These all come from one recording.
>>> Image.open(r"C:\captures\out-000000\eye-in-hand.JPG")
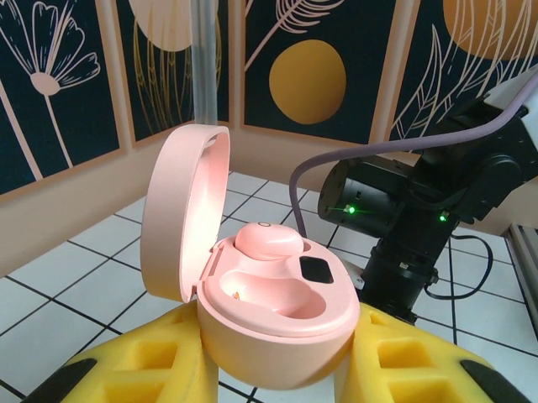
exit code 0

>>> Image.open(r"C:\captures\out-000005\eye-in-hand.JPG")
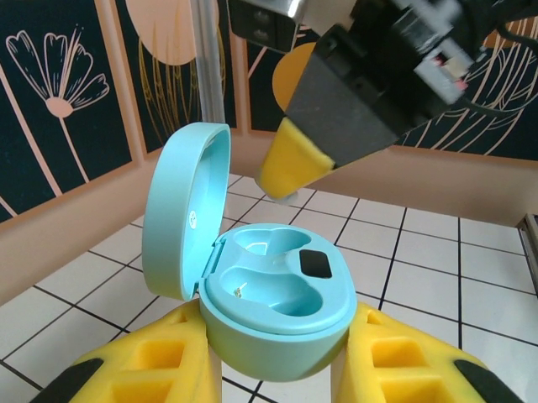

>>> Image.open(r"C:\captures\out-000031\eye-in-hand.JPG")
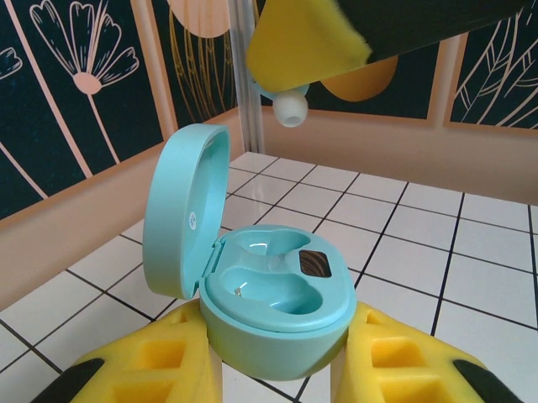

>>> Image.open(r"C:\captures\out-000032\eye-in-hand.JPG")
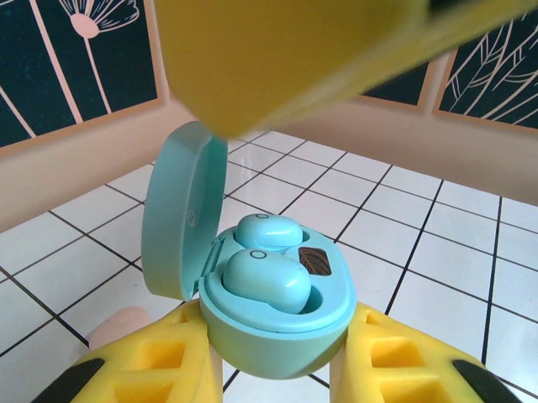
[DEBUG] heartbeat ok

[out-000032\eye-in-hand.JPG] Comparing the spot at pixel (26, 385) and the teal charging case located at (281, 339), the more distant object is the spot at pixel (26, 385).
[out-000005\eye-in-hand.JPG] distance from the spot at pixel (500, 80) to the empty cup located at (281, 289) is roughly 70.1 centimetres
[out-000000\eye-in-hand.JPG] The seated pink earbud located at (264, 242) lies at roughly 9.8 centimetres from the camera.
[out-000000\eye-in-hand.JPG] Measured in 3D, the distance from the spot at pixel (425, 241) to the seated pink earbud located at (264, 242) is 25.0 centimetres.
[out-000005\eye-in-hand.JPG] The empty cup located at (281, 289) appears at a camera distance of 8.8 centimetres.
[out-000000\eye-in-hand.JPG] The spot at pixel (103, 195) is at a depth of 62.8 centimetres.
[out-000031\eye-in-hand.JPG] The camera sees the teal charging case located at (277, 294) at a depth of 8.7 centimetres.
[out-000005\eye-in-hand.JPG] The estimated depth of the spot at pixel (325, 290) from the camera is 8.2 centimetres.
